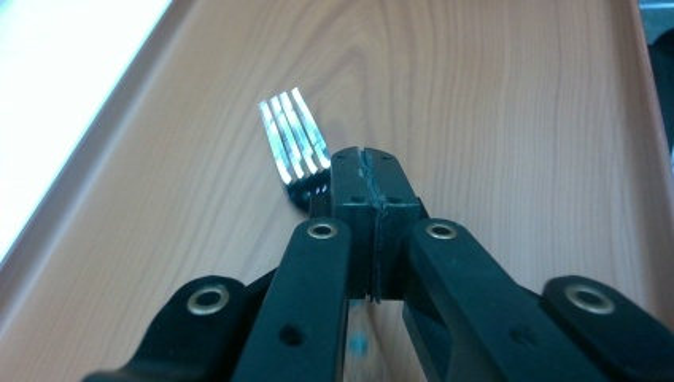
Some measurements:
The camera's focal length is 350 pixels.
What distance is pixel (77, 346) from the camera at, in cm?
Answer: Looks like 14.5 centimeters.
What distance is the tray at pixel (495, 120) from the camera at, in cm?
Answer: Looks like 15.0 centimeters.
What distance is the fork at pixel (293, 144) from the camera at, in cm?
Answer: Looks like 15.8 centimeters.
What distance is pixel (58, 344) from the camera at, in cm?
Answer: Looks like 14.7 centimeters.
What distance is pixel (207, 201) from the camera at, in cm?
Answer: Looks like 16.5 centimeters.
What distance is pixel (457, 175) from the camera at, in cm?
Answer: Looks like 14.2 centimeters.
